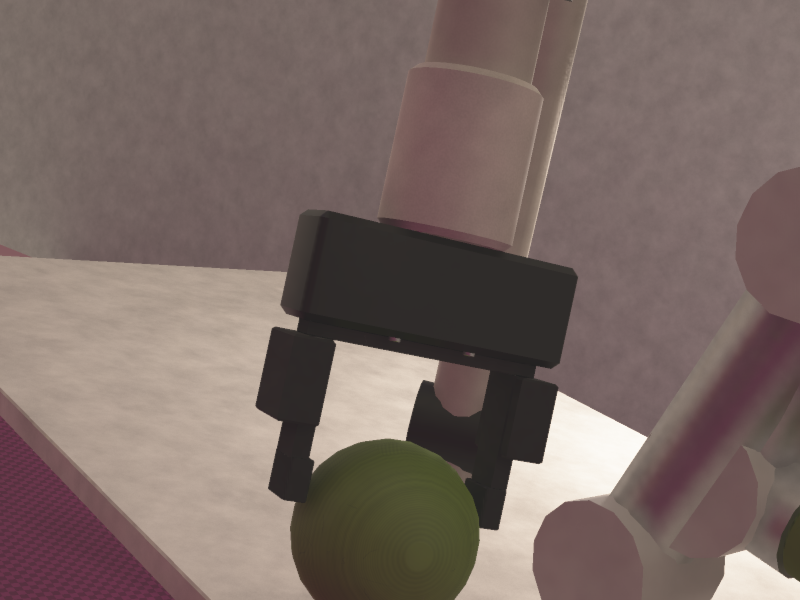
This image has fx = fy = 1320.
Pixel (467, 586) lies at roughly 1.19 meters from the camera.
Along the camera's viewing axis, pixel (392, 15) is 4.35 meters out.
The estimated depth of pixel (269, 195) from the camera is 4.68 meters.
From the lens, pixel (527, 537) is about 1.34 meters away.
